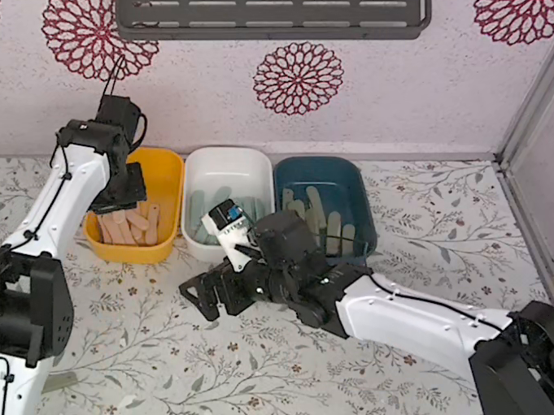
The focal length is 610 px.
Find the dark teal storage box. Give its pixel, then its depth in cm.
(342, 183), 116.3 cm
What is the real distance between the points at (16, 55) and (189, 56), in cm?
31.3
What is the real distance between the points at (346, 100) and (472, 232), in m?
0.343
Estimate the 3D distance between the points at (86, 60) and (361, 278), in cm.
68.3
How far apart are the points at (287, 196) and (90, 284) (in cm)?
40.9
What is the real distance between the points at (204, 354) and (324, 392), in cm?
19.2
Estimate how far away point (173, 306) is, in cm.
102.4
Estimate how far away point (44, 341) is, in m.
0.664
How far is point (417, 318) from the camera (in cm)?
57.7
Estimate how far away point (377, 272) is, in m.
1.065
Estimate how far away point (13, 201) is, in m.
1.169
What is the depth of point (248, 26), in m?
0.955
